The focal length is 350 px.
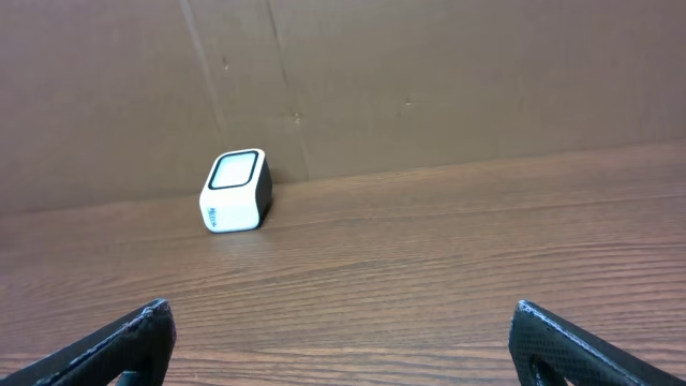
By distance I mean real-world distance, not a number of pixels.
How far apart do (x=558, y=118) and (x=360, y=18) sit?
1.167 feet

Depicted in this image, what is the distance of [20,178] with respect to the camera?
767 millimetres

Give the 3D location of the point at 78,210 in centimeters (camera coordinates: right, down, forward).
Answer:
(-56.2, 4.2, 74.1)

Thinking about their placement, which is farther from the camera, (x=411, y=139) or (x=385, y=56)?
(x=411, y=139)

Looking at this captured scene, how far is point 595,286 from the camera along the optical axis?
1.041 feet

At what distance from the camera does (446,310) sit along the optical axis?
0.324m

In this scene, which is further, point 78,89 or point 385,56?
point 78,89

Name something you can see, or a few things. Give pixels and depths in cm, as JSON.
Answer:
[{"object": "cardboard wall", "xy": [430, 74], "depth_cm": 55.7}]

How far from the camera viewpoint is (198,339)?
34.7 cm

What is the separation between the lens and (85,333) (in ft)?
1.261

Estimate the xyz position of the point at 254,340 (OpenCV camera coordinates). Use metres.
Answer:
(-0.082, 0.143, 0.332)

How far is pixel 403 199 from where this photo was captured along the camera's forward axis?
530 mm

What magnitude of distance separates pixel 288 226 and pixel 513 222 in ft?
0.999

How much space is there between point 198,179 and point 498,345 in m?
0.609

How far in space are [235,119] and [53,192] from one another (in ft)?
1.602

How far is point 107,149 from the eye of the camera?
0.702 m

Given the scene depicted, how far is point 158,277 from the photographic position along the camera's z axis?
0.458m
